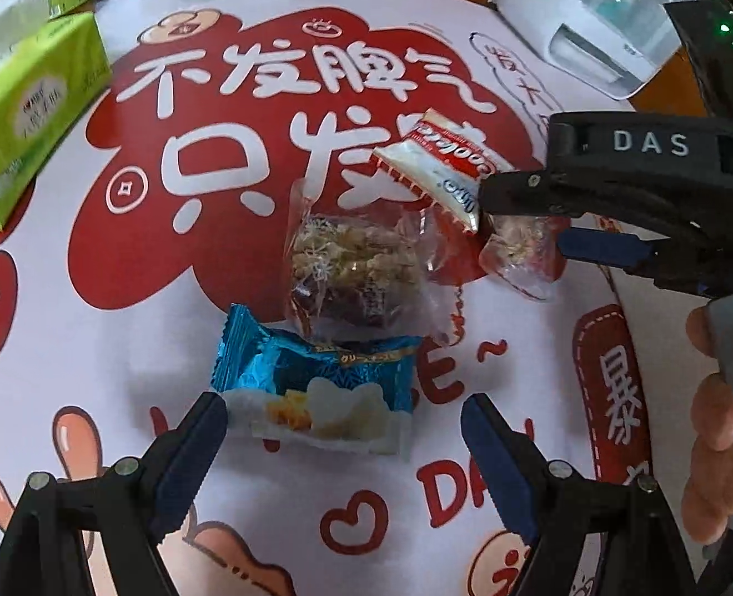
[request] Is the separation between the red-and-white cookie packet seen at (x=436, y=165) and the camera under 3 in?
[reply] No.
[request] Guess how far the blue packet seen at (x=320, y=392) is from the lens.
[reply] About 4.5 in.
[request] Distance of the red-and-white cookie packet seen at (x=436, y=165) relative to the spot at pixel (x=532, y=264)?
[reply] About 2.8 in.
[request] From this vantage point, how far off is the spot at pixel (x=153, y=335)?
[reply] About 4.8 in.
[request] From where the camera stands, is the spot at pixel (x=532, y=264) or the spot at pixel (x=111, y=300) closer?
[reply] The spot at pixel (x=111, y=300).
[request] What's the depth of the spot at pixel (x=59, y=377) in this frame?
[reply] About 4.0 in.
